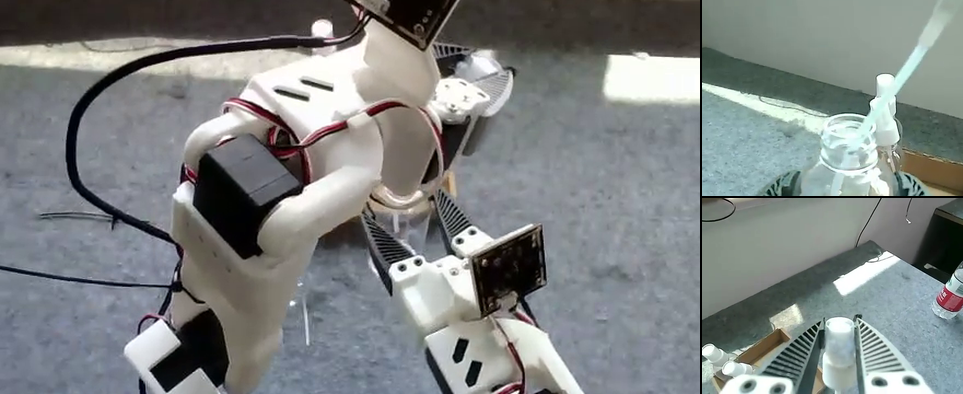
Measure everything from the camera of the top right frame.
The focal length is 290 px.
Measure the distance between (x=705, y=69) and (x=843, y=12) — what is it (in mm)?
330

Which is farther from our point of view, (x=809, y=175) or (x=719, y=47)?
(x=719, y=47)

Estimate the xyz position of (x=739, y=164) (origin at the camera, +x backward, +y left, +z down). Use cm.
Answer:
(-40.3, 12.4, 9.0)

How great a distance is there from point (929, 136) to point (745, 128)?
0.29 meters

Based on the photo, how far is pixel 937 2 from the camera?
0.43m

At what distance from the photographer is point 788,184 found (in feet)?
0.36

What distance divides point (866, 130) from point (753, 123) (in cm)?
40.6

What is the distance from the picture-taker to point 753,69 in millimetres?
658

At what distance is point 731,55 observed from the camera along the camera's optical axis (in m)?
0.72

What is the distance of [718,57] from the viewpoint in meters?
0.72

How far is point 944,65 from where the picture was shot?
0.46 metres

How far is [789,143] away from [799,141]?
16mm

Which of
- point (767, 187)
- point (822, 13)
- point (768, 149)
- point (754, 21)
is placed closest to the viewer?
point (767, 187)

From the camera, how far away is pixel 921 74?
19.28 inches

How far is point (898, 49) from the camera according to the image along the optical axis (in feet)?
1.62

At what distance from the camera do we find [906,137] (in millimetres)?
442

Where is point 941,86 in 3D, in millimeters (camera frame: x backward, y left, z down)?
(-480, -181, -19)

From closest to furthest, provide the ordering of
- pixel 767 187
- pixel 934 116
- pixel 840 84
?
pixel 767 187 → pixel 934 116 → pixel 840 84

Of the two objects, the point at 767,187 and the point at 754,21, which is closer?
the point at 767,187

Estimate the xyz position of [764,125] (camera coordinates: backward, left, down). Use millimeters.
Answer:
(-481, 108, 44)

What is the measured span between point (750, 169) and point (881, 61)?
28.1cm

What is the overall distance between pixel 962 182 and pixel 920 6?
0.861 feet

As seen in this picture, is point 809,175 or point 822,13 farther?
point 822,13
